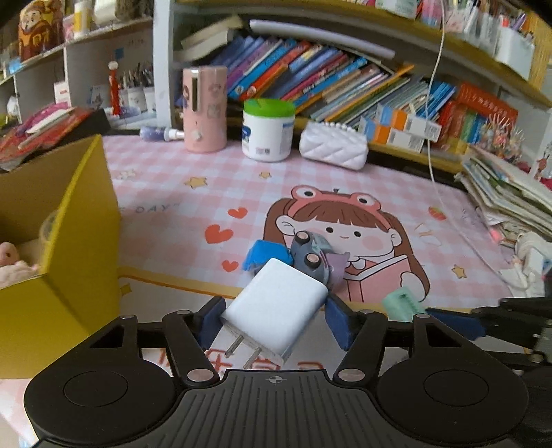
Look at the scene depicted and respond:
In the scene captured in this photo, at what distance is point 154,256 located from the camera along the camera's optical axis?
0.853 feet

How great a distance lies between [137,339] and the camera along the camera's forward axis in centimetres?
7.5

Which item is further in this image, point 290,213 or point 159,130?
point 159,130

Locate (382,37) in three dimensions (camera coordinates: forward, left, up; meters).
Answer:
(0.416, -0.238, 0.455)

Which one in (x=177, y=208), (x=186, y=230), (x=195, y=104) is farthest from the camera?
(x=195, y=104)

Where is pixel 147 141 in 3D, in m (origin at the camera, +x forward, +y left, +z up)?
(0.492, 0.288, 0.213)

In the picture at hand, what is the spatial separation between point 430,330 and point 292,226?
9.78 inches

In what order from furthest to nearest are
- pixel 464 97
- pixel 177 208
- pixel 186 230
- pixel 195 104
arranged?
pixel 464 97, pixel 195 104, pixel 177 208, pixel 186 230

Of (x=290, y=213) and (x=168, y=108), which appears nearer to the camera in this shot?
(x=290, y=213)

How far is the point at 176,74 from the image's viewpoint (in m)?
0.46

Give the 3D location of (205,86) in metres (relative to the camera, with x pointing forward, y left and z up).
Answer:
(0.373, 0.122, 0.258)

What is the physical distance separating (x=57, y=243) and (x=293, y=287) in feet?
0.46

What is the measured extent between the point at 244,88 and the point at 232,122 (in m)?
0.10

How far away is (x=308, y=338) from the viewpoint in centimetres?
21.0

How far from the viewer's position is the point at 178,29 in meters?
0.40

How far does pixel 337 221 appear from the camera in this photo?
1.114 ft

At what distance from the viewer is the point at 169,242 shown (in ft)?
0.91

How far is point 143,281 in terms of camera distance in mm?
234

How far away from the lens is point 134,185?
0.36m

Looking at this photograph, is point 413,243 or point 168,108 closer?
point 413,243

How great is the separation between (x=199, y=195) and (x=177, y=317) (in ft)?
0.92

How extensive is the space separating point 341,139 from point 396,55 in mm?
293

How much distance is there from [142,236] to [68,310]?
183 mm
